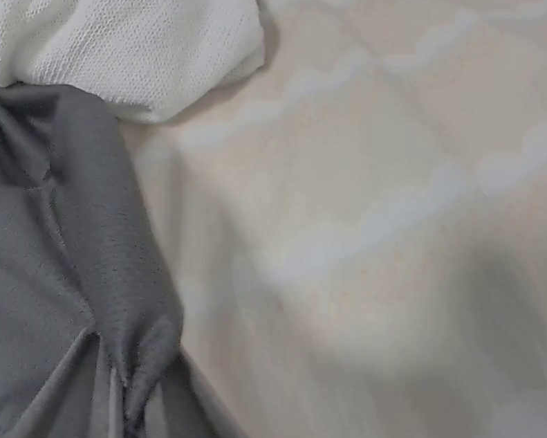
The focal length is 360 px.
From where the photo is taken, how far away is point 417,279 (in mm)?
122

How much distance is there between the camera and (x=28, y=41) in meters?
0.125

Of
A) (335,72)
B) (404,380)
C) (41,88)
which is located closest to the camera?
(404,380)

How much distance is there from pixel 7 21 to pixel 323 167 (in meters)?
0.153

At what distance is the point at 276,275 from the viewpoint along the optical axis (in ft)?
0.422

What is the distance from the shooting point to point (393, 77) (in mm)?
170

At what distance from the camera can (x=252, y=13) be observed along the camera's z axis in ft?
0.568

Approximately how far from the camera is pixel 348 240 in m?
0.132

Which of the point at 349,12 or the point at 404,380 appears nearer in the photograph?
the point at 404,380

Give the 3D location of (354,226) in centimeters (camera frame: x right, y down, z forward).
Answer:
(2.8, 0.3, 13.4)

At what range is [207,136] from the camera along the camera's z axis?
0.168m

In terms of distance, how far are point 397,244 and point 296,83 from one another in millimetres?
94

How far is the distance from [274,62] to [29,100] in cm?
13.1

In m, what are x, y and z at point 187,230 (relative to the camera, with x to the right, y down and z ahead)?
(-0.033, 0.005, 0.142)

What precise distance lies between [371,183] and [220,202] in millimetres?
59

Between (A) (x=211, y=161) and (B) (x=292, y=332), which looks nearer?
(B) (x=292, y=332)

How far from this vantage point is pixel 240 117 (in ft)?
0.562

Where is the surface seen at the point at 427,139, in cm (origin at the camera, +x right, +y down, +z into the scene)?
(6.4, -2.9, 14.9)

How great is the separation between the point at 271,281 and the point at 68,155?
8.5 cm

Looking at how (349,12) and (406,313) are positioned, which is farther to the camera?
(349,12)

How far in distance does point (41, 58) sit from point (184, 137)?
83mm

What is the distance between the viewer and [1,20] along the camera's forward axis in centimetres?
10.9

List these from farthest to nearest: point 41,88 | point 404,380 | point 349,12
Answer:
point 349,12 → point 41,88 → point 404,380
